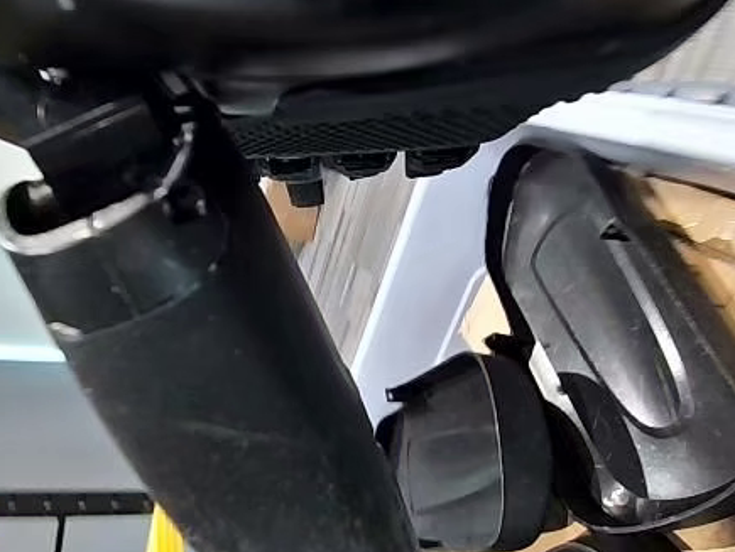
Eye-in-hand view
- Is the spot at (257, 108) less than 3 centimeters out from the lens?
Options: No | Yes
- No
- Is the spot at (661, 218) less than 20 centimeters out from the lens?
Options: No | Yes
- No
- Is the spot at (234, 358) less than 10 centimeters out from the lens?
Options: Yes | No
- Yes
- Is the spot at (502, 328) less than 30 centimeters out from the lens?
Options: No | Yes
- No
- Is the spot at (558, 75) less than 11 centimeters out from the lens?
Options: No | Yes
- Yes
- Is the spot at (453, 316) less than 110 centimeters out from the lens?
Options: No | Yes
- Yes
